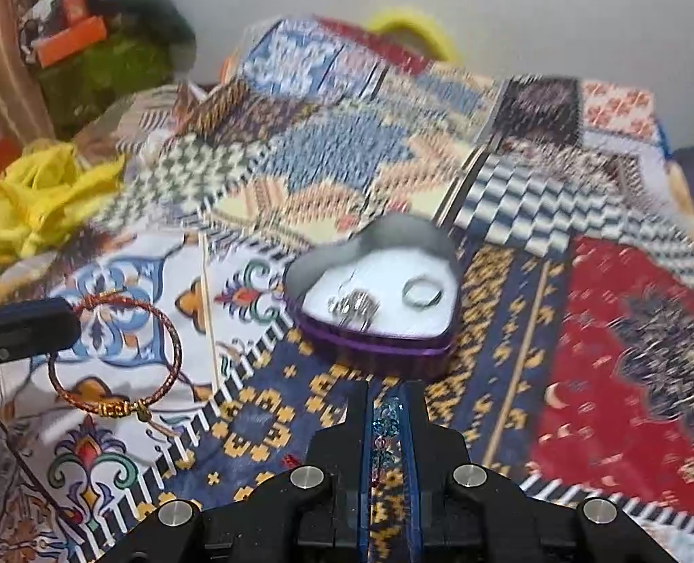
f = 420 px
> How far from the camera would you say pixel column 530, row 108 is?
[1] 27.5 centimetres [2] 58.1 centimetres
2
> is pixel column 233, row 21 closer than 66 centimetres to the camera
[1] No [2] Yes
1
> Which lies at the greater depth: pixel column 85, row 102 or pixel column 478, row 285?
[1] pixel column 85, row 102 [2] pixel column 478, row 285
1
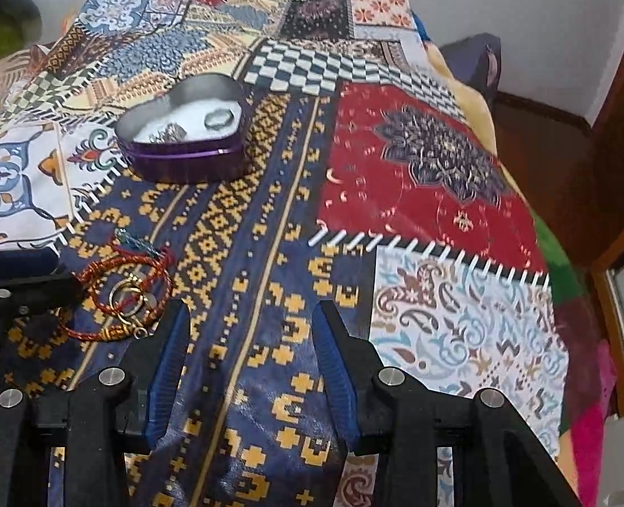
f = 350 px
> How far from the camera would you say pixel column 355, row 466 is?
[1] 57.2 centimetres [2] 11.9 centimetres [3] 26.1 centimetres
2
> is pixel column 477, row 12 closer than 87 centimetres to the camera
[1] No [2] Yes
1
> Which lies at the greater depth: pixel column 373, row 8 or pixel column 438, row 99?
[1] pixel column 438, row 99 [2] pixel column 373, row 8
2
